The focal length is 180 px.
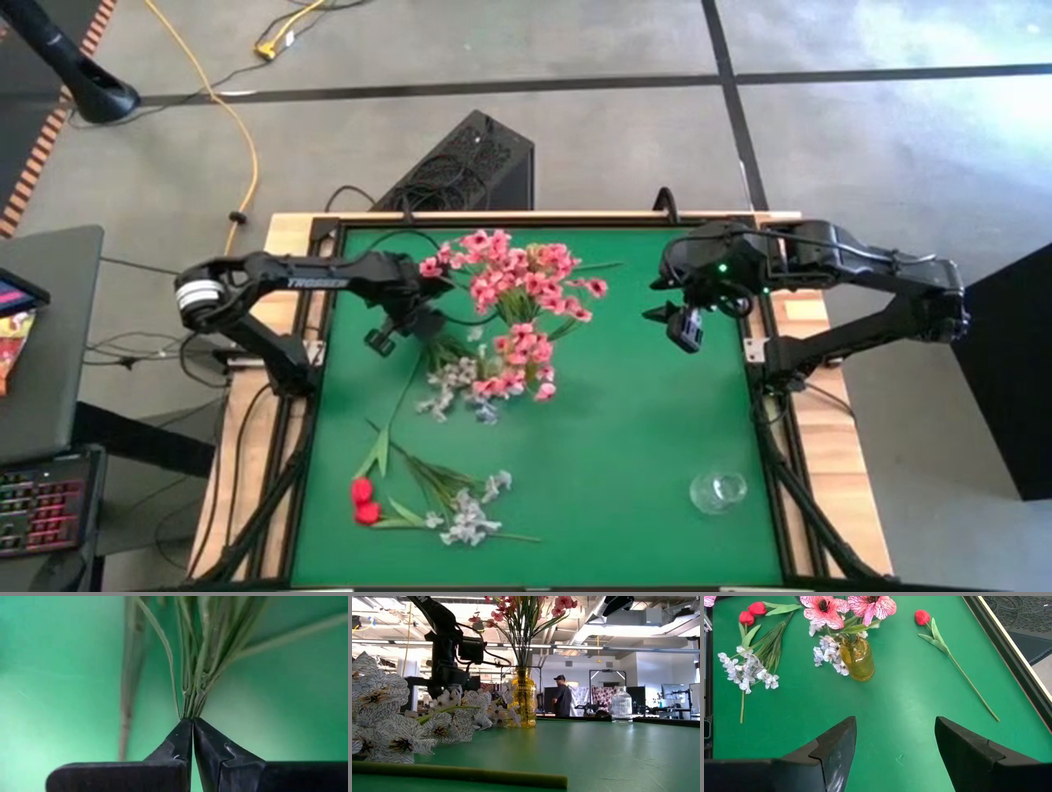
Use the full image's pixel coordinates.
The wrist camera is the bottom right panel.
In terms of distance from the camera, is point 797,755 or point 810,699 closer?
point 797,755

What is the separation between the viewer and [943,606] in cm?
48.2

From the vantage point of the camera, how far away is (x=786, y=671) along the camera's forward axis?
456 millimetres

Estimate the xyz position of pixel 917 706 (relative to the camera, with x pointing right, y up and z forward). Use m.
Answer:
(0.083, -0.023, 0.399)

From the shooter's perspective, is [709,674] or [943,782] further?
[709,674]

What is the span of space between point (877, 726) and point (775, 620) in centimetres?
43.2

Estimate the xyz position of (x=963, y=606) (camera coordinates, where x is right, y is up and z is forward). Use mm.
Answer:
(227, 245, 477)

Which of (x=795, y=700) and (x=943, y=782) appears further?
(x=795, y=700)

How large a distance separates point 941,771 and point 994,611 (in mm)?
783

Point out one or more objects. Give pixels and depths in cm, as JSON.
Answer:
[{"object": "yellow vase", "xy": [857, 658], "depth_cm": 34.7}]

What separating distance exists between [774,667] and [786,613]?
179 mm

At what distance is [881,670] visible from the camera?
17.12 inches

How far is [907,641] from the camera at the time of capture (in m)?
0.456

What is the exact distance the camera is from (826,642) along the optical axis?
1.450 ft

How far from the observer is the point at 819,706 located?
1.371 feet

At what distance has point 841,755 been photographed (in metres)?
0.076

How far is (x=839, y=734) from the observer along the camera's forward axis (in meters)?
0.079

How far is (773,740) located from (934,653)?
0.434 m
